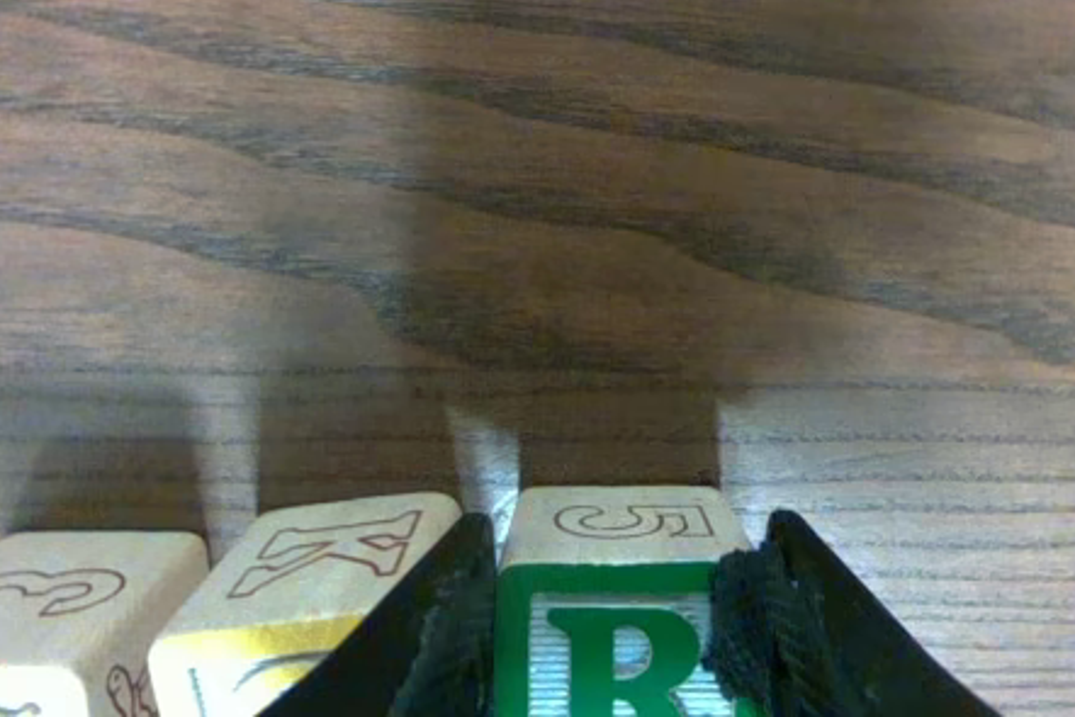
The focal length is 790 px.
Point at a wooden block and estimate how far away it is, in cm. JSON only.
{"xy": [614, 550], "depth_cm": 8.5}
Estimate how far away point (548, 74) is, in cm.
10.5
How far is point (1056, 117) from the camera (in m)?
0.110
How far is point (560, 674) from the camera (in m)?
0.079
